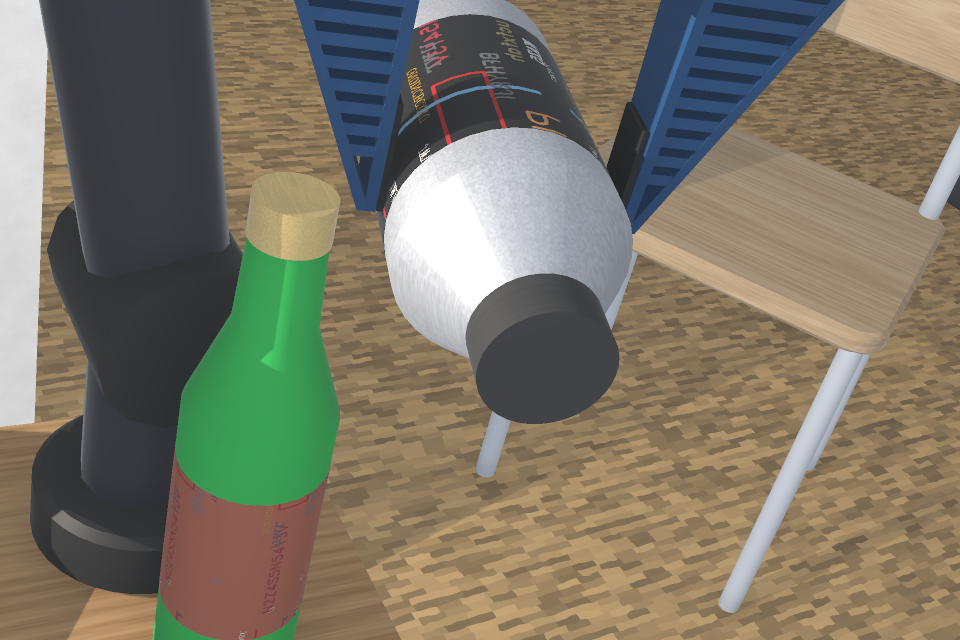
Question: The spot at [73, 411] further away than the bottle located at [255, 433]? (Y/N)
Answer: Y

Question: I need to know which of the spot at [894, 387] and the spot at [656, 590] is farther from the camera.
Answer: spot at [894, 387]

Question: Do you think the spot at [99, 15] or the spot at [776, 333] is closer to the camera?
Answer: spot at [99, 15]

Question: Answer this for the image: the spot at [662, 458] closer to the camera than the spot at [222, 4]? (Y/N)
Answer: Y

